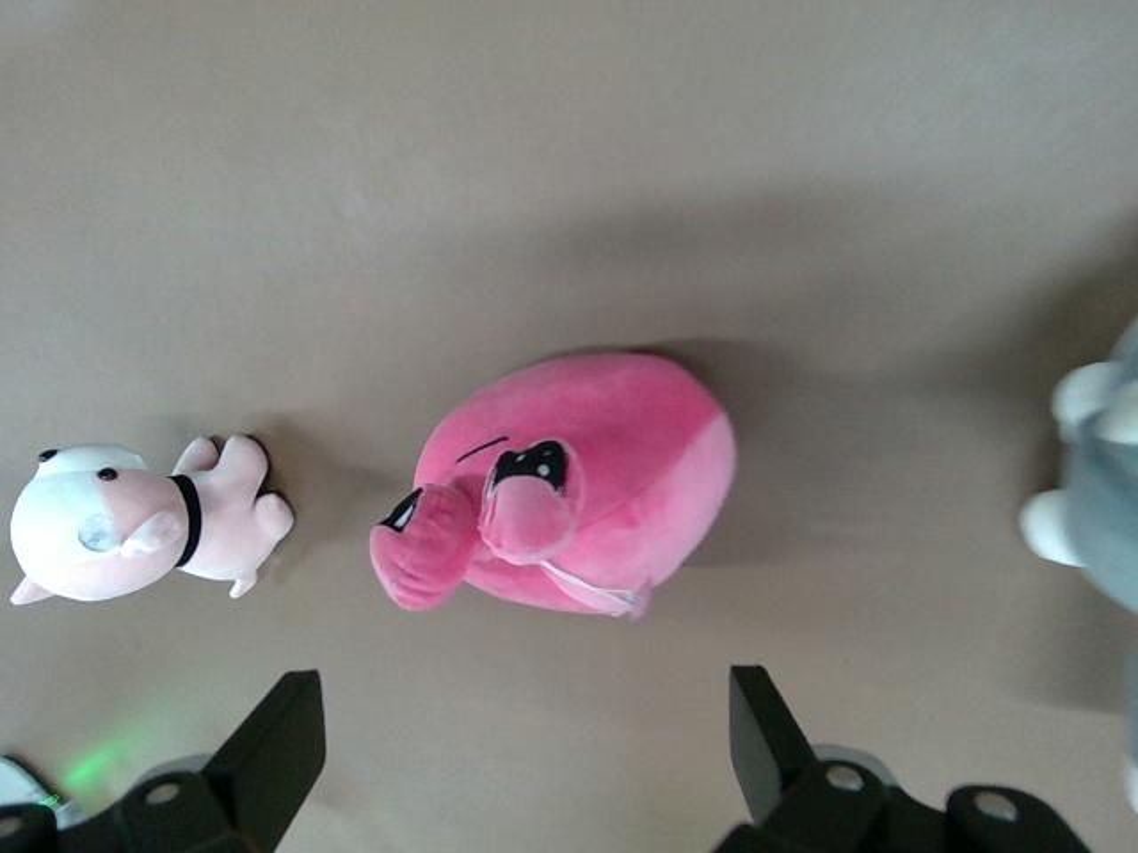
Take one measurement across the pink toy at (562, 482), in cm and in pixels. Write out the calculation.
Real size ~ 16.7 cm
Endpoints: (415, 478), (728, 487)
Apparent size = sqrt((728 - 415)**2 + (487 - 478)**2) = 313 px
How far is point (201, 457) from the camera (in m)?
0.588
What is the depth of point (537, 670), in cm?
55.5
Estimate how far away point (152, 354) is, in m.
0.597
